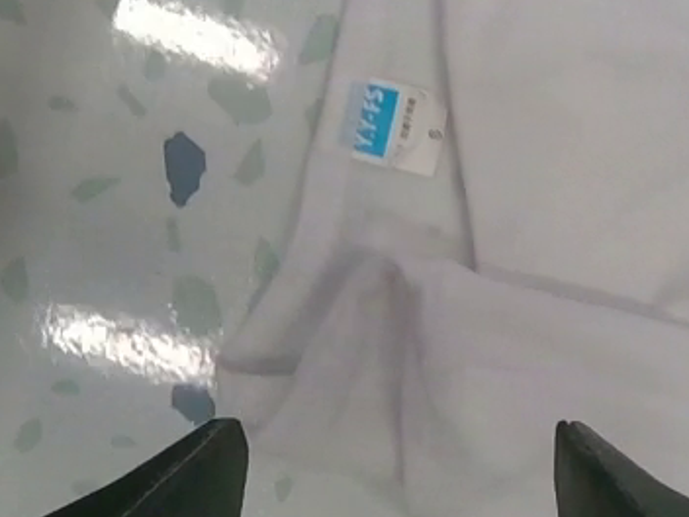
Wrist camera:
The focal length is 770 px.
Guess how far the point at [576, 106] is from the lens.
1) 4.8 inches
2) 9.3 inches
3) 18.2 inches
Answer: 2
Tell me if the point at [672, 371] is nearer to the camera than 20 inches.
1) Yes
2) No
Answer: 1
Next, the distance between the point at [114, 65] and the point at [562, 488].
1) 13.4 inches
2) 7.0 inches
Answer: 2
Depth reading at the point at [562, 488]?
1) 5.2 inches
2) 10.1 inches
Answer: 1
